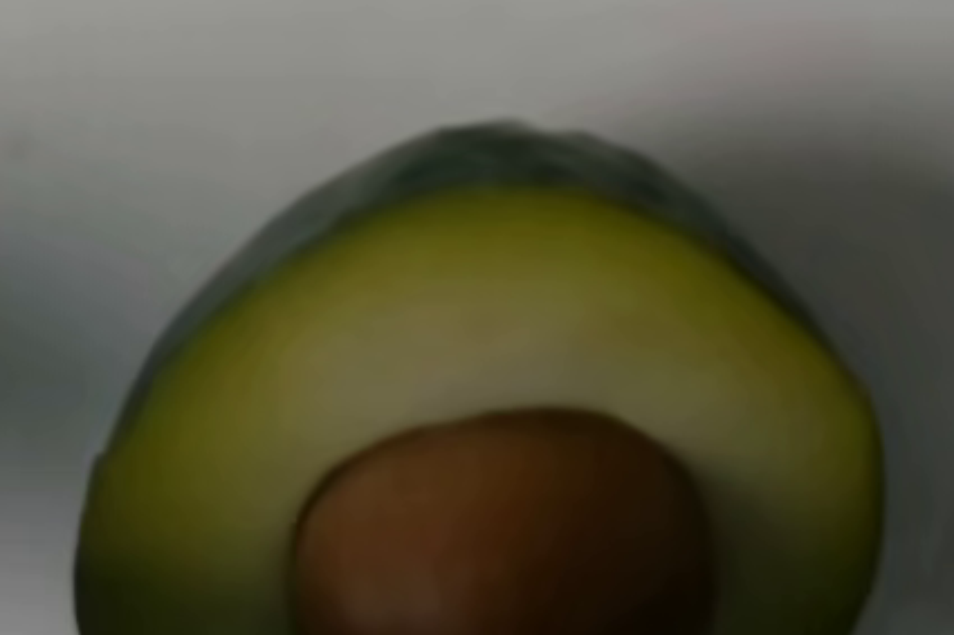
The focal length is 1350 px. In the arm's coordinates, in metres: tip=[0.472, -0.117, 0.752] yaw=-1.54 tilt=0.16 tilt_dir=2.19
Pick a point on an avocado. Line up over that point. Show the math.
Avocado: at (492, 268)
Going straight down, the gripper lands at: (487, 555)
Error right in the picture ≈ 0.000 m
Error up in the picture ≈ 0.029 m
Picture right, in the arm's axes = (cos(yaw), sin(yaw)) = (cos(-1.54), sin(-1.54)) = (0.031, -1.000)
Picture up, in the arm's axes = (-sin(yaw), cos(yaw)) = (1.000, 0.031)
Move = error right × picture right + error up × picture up = 0.000 × (0.031, -1.000) + 0.029 × (1.000, 0.031) = (0.029, 0.001) m
Target = tip + move = (0.472, -0.117) + (0.029, 0.001) = (0.501, -0.116) m
Distance to move = √(0.029² + 0.001²) = 0.029 m
Lined up before moving (within 0.02 m)? 0.029 ≥ 0.02, so no
